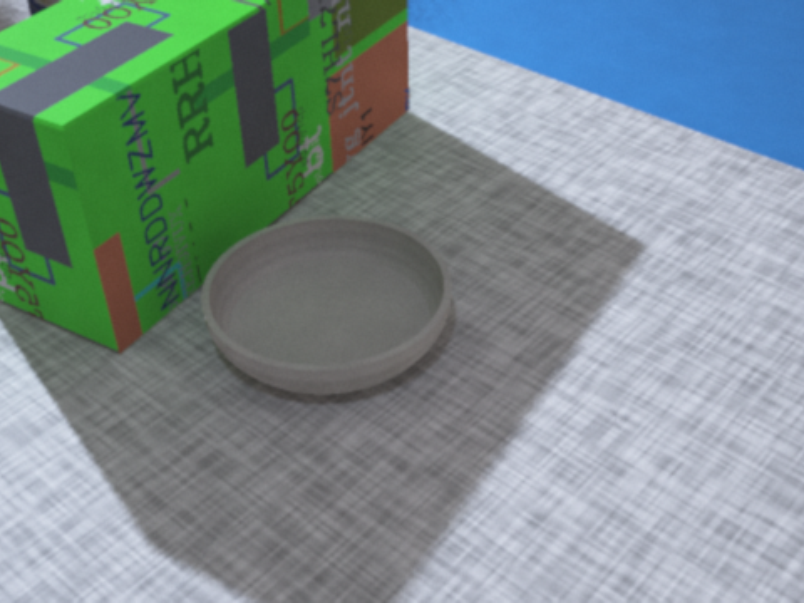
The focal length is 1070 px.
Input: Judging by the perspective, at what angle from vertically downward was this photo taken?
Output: 51 deg.
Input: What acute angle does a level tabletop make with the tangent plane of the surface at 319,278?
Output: 0 deg.
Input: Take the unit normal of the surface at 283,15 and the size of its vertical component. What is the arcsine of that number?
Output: 0 deg.
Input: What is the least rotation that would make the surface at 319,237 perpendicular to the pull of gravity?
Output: 75 deg.
